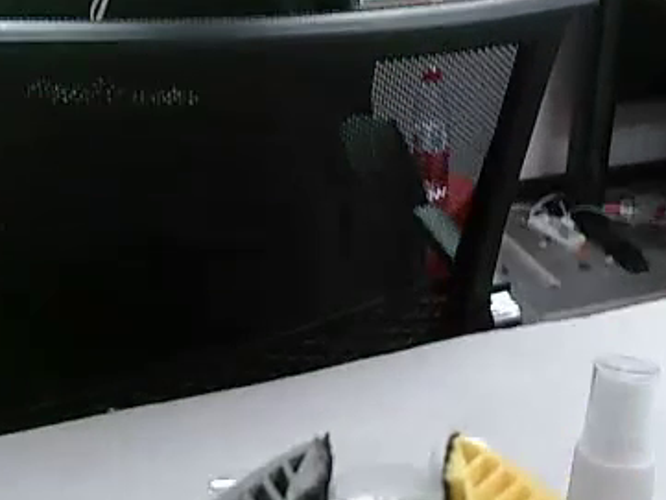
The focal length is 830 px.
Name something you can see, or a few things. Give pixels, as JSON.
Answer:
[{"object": "black mesh chair", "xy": [190, 200]}]

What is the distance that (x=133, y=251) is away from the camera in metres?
0.543

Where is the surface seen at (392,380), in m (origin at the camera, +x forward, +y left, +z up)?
(0.463, -0.033, -0.074)

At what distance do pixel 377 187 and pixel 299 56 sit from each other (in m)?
0.133

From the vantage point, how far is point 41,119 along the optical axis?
0.463m

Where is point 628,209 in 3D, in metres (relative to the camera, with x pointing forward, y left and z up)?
(1.960, -0.710, 0.099)

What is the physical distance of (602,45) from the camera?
1818mm

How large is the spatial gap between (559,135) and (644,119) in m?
0.237

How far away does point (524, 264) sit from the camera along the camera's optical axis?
1.780 metres

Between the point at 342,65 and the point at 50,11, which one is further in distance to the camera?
the point at 50,11

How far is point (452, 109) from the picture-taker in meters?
0.530

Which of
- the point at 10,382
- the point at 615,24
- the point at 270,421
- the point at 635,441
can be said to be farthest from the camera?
the point at 615,24

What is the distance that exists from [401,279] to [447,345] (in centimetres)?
13.8

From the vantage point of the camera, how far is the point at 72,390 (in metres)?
0.590

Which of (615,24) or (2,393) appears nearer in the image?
(2,393)

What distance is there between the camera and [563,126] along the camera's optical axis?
1.996 m

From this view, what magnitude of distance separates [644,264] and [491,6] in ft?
4.519

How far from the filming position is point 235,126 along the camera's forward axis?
1.594ft
